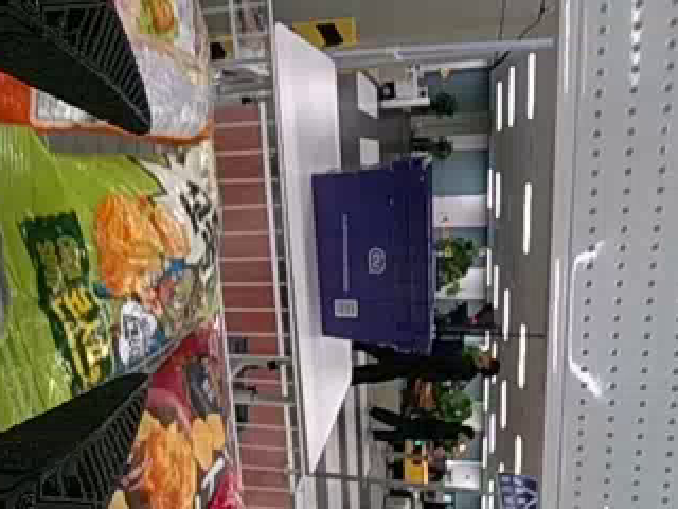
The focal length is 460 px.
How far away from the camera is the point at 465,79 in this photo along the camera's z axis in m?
10.017

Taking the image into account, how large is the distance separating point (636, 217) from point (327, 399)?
119.0cm

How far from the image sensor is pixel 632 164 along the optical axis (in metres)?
0.373

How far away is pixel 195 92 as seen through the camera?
1.204ft

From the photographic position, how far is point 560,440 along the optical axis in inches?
17.25

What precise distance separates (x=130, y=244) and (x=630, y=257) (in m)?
0.396

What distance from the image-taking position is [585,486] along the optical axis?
1.464 ft

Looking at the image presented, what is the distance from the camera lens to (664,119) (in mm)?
361

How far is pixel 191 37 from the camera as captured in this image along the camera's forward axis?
0.351 metres

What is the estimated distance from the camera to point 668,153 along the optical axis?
36.6cm

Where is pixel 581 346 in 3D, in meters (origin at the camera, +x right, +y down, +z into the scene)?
(0.220, 0.084, 0.416)

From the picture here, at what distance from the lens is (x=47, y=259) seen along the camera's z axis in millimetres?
249

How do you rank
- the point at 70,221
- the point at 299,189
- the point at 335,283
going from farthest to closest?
the point at 335,283 > the point at 299,189 > the point at 70,221

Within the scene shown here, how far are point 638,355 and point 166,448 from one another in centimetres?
40.5

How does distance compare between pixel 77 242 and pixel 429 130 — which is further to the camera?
pixel 429 130

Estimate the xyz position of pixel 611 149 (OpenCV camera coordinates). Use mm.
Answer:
(222, -86, 373)

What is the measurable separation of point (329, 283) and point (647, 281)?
39.57 inches

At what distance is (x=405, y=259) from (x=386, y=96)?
714.8 cm

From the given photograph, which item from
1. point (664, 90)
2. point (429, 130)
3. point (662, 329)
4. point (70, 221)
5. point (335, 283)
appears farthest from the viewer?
point (429, 130)

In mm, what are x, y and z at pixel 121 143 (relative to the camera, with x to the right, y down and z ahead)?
(-153, -79, 321)

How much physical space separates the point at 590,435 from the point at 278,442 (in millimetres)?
2039

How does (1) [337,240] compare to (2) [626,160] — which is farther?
(1) [337,240]
